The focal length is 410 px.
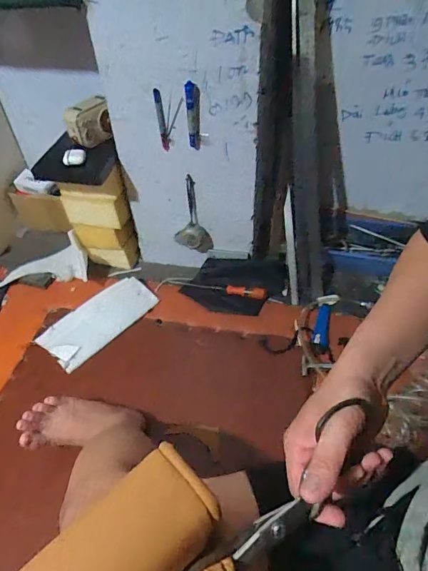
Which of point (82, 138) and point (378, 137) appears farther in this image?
point (378, 137)

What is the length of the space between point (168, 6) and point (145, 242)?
55.6cm

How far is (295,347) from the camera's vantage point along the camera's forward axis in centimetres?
98.9

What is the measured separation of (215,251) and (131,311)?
0.28m

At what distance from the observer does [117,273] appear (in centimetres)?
118.9

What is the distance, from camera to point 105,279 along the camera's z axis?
45.73 inches

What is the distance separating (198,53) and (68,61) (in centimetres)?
34.4

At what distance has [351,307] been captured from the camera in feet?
3.56

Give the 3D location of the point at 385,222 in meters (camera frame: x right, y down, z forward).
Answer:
(0.520, -0.191, 1.250)

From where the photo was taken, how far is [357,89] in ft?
3.50

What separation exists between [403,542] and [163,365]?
671 millimetres

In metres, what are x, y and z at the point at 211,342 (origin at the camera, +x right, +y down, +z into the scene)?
(-0.006, 0.140, 1.005)

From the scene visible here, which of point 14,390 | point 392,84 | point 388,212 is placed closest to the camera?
point 14,390

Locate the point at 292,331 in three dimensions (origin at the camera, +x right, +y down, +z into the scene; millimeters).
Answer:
(196, 114, 1024)

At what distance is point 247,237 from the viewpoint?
1.11 meters

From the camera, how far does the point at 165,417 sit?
85.7cm

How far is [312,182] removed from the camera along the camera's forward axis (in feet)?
3.87

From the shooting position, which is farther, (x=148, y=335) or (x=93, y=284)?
(x=93, y=284)

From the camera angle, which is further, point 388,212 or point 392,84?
point 388,212

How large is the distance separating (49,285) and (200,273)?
42.9 centimetres

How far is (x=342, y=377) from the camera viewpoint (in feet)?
1.22

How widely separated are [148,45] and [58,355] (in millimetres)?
702

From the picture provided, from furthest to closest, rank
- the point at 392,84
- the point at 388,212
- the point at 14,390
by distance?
the point at 388,212, the point at 392,84, the point at 14,390
